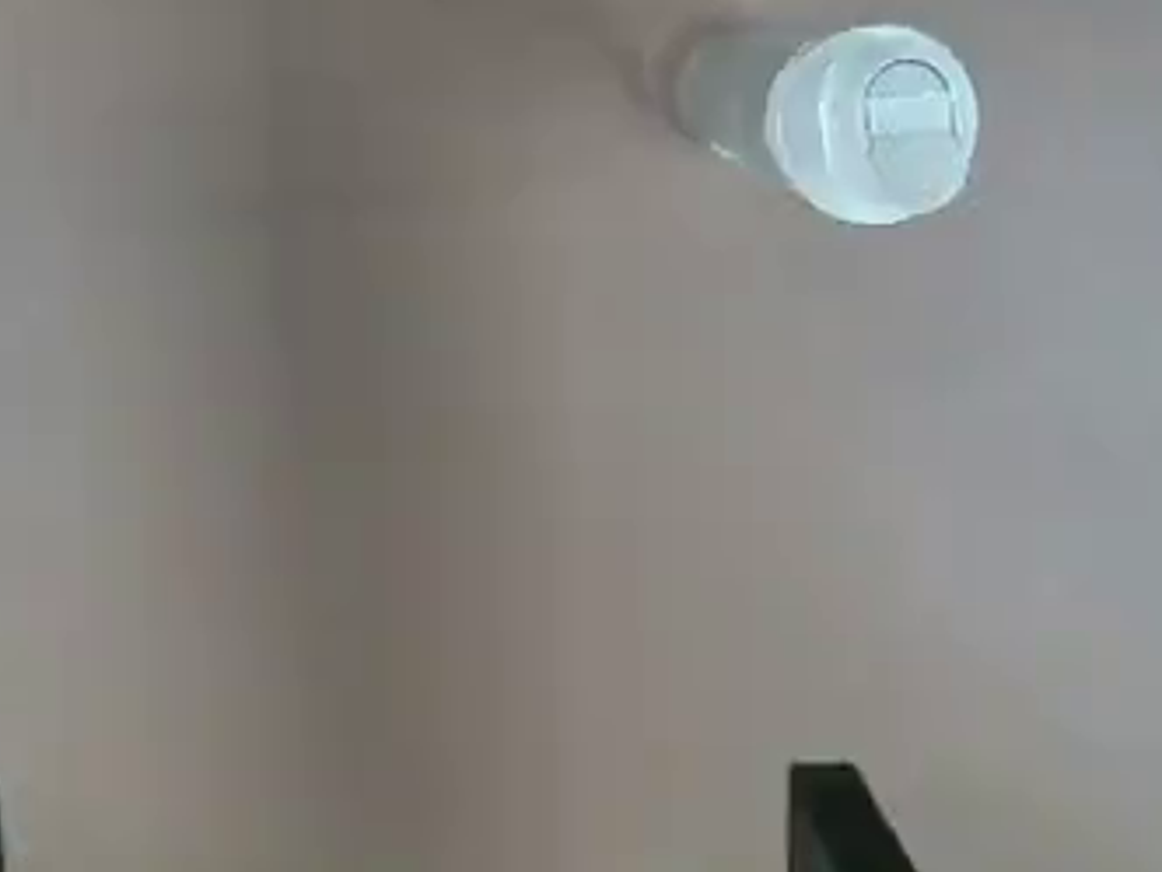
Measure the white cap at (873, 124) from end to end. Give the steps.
Actual span ≈ 6.5 cm
Edge pixels: (768, 124), (978, 124)
Apparent span = 978 - 768 = 210 px
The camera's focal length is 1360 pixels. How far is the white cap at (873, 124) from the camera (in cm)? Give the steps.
Depth = focal length × actual span / apparent span = 1360 × 6.5 / 210 = 42.1 cm
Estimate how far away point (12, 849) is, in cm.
69.7
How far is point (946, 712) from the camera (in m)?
0.677
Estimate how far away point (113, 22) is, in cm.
62.0
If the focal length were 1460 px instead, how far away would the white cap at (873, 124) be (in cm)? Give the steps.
Depth = focal length × actual span / apparent span = 1460 × 6.5 / 210 = 45.2 cm
